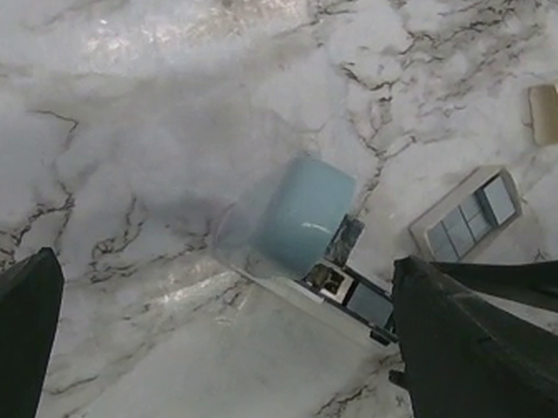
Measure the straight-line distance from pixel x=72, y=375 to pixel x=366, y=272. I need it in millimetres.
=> 134 mm
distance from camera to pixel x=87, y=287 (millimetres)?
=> 240 mm
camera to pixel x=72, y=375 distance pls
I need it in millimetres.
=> 240 mm
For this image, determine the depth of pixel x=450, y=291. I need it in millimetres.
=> 117 mm
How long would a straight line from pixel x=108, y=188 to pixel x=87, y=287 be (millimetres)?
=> 38 mm
